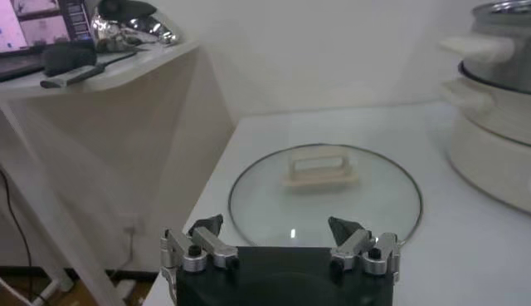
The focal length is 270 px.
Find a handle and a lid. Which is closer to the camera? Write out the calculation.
Handle: pixel (469, 99), depth ~ 32.5 cm
Lid: pixel (310, 183), depth ~ 39.2 cm
Depths: 32.5 < 39.2
Closer: handle
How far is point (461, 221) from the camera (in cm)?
33.3
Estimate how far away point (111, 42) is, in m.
0.592
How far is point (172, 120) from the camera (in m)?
0.759
